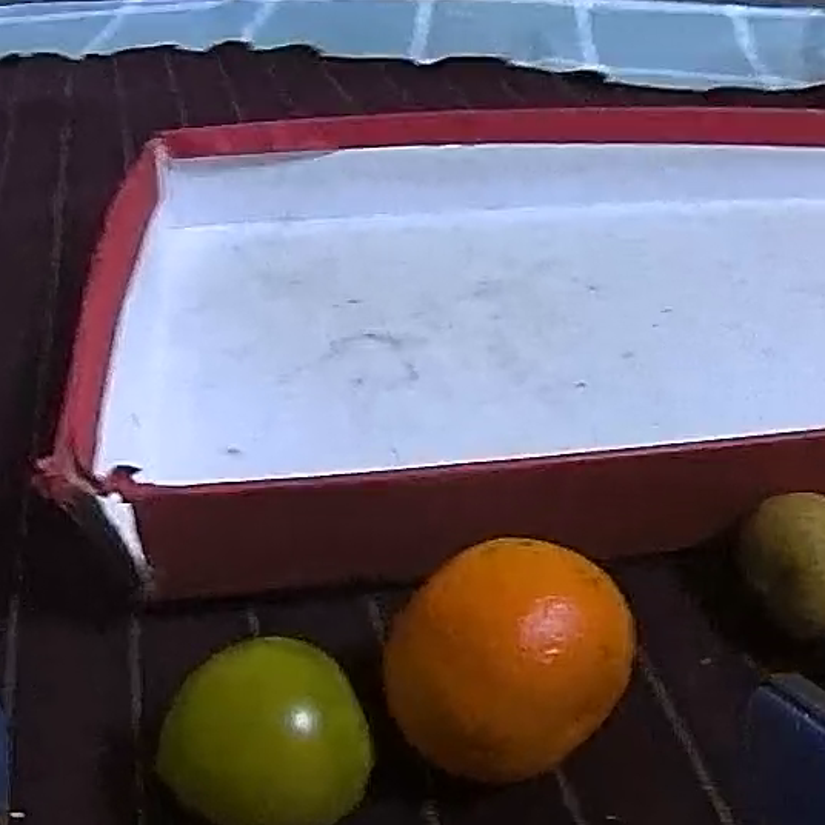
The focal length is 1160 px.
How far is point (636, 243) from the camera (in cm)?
36.0
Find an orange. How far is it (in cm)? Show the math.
Pixel: (511, 654)
Edges: (416, 750), (598, 568)
Apparent size = sqrt((598 - 416)^2 + (750 - 568)^2) = 257 px
True size: about 4.2 cm
Distance = focal length * true size / apparent size = 1160 * 4.2 / 257 = 19.0 cm
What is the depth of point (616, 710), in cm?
20.1
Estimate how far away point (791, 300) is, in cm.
32.8
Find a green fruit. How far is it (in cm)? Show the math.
Pixel: (263, 745)
Edges: (170, 705), (370, 771)
Apparent size = sqrt((370 - 170)^2 + (771 - 705)^2) = 211 px
True size: about 3.3 cm
Distance = focal length * true size / apparent size = 1160 * 3.3 / 211 = 18.1 cm
